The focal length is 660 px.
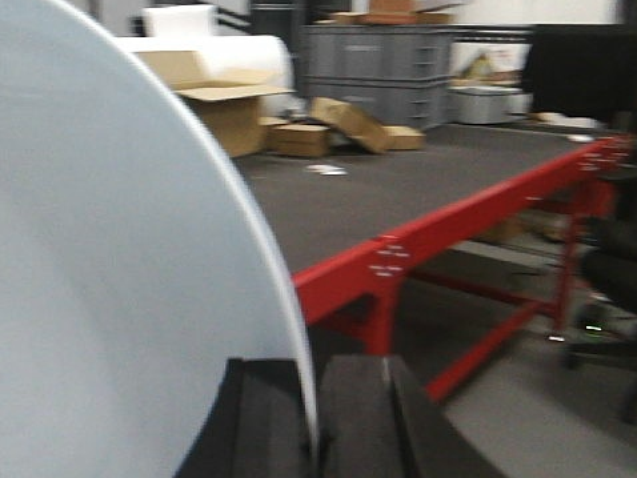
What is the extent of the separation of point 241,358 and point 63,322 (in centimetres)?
5.6

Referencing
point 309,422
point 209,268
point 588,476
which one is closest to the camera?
point 309,422

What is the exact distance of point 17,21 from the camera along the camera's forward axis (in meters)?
0.138

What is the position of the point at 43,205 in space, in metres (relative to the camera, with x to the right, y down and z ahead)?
(-0.060, -0.007, 0.152)

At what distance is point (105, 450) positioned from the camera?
155mm

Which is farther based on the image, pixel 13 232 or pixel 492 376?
pixel 492 376

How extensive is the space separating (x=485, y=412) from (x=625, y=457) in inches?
15.21

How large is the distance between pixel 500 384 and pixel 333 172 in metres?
1.231

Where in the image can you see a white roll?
[217, 52]

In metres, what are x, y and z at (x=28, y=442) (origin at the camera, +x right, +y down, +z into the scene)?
(-0.068, 0.048, 0.164)

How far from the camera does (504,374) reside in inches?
93.28

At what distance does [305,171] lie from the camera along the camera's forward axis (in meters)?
1.395

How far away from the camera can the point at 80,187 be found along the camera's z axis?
0.478 ft

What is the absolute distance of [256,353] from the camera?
12.8cm

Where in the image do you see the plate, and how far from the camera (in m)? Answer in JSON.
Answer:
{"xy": [44, 300], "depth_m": 0.160}

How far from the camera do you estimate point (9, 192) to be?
15.5 cm

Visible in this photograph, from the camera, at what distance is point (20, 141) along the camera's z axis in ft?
0.491

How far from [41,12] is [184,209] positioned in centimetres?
4.7

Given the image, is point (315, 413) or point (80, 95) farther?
point (80, 95)
